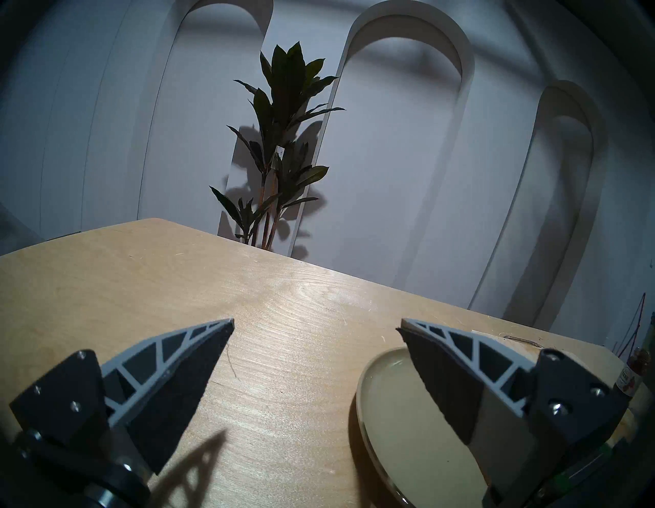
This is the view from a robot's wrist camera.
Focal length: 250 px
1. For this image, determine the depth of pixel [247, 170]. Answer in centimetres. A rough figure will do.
153 centimetres.
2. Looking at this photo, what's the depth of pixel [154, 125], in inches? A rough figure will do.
66 inches or so.
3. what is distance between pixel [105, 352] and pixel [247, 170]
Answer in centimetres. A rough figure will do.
Estimated: 152 centimetres.
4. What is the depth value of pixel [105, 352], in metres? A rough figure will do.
0.16 metres or so.
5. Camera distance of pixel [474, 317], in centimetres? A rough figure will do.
Estimated at 46 centimetres.
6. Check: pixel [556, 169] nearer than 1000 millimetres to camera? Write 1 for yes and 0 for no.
0
